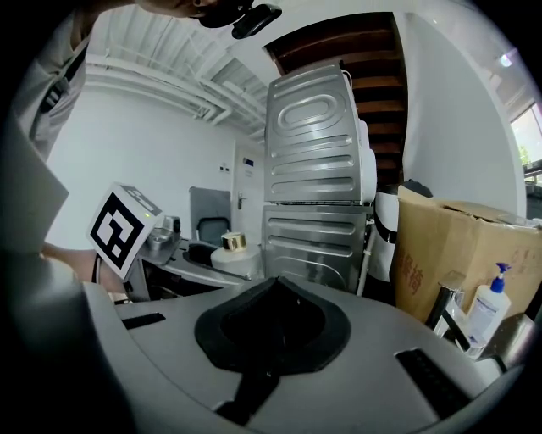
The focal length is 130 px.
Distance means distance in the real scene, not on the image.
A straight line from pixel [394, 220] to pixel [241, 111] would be 244.0 centimeters long.
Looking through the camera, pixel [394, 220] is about 77.1 centimeters away.
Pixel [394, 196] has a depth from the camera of 77.8 centimeters.
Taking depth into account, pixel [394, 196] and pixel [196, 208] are 204.0 centimeters apart.
